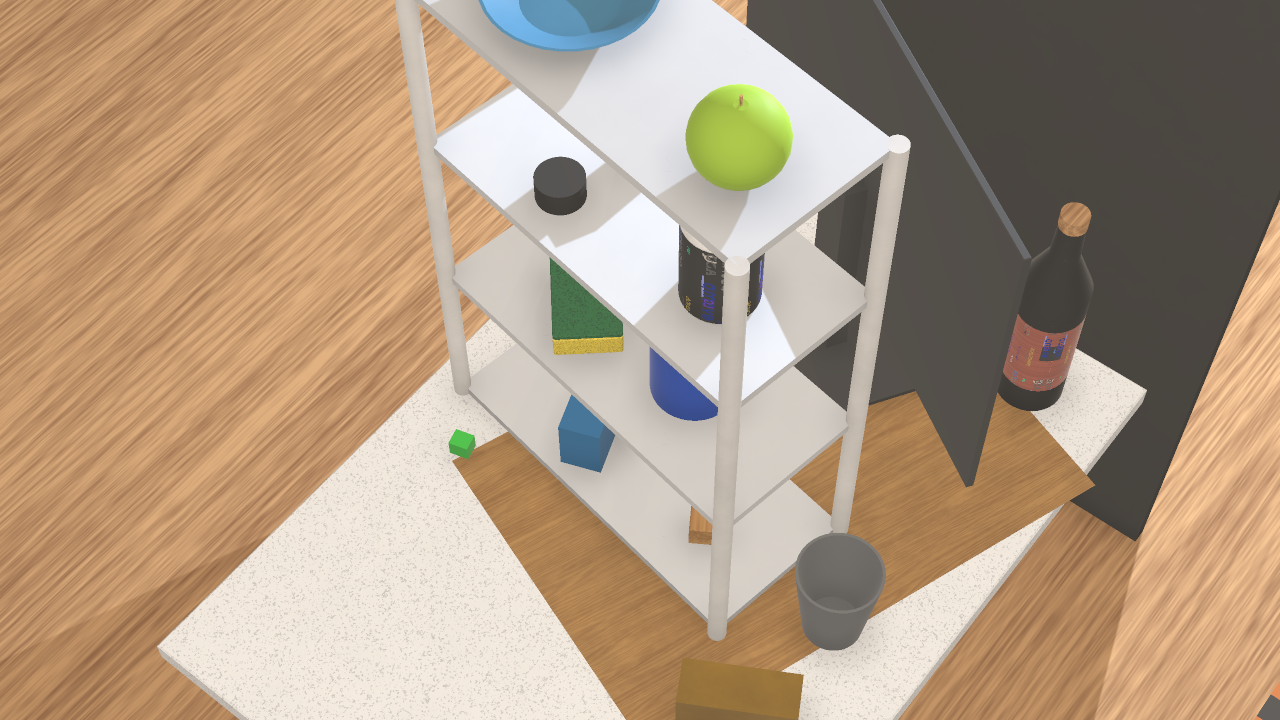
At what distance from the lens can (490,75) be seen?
3302 millimetres

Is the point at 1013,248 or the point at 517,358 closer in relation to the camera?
the point at 1013,248

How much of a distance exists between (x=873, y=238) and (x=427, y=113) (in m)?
0.43

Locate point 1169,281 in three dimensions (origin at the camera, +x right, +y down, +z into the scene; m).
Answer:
(0.632, -0.094, 2.371)

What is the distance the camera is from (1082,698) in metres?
2.67

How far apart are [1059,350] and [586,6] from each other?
0.71 meters

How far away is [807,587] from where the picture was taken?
79.57 inches

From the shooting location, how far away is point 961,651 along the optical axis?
2.71 m

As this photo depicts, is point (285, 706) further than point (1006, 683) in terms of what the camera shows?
No

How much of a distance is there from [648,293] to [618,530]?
1.353 feet

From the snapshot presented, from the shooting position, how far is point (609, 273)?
5.820 ft

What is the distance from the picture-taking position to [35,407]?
2939 millimetres

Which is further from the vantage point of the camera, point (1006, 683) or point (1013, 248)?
point (1006, 683)

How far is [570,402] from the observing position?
82.82 inches

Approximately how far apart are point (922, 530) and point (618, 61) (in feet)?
2.32

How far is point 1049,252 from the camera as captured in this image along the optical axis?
2012 millimetres

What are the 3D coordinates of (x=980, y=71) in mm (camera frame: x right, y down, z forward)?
(400, -339, 2335)
